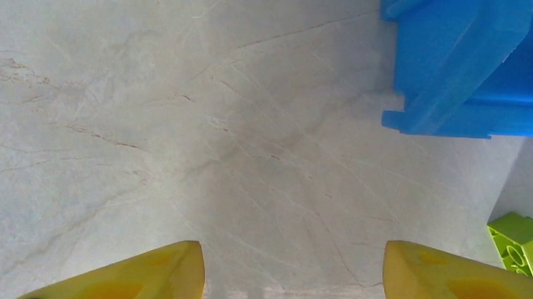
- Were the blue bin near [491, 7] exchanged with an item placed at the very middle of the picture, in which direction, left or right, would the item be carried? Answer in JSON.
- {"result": "right"}
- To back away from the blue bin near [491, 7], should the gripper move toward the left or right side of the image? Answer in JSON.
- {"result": "left"}
